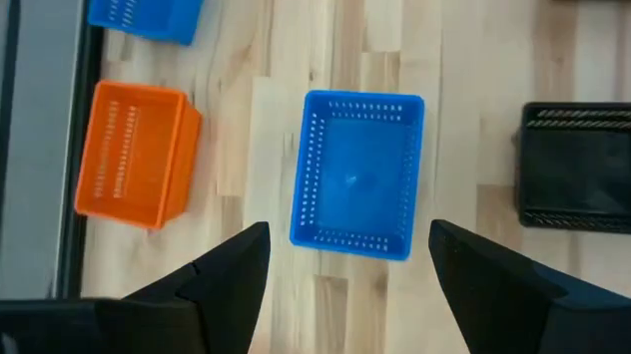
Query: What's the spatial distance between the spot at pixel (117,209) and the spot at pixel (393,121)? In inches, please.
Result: Approx. 13.2 inches.
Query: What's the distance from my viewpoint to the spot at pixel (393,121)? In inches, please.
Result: Approx. 14.0 inches.
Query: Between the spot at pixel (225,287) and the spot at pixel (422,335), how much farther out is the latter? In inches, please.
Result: Approx. 10.9 inches.
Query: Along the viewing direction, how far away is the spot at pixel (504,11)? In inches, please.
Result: Approx. 13.7 inches.
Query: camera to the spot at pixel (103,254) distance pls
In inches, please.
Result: Approx. 17.0 inches.
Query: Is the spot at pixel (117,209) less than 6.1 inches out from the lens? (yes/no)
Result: No.
